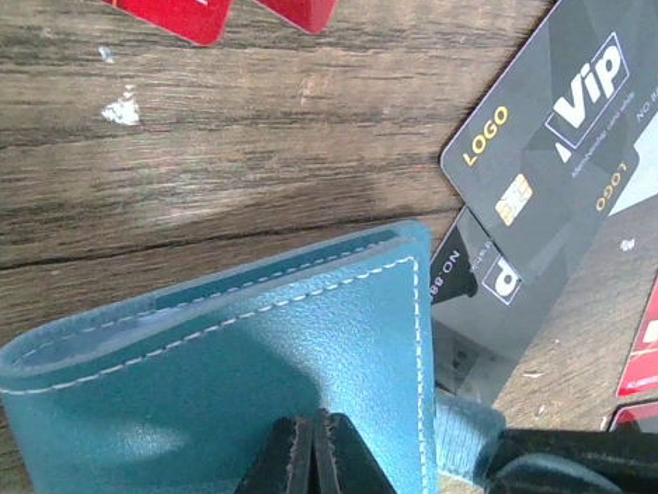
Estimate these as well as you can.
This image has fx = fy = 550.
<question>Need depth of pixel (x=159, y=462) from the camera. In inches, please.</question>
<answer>3.2</answer>
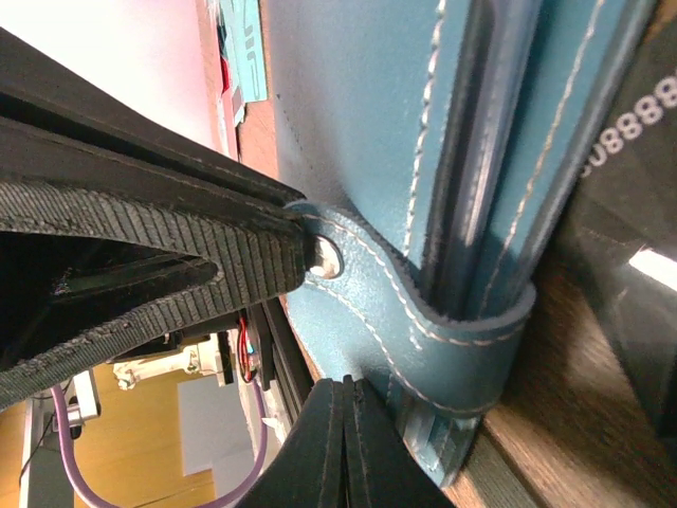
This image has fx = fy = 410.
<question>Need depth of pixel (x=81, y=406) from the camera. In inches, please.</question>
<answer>31.5</answer>
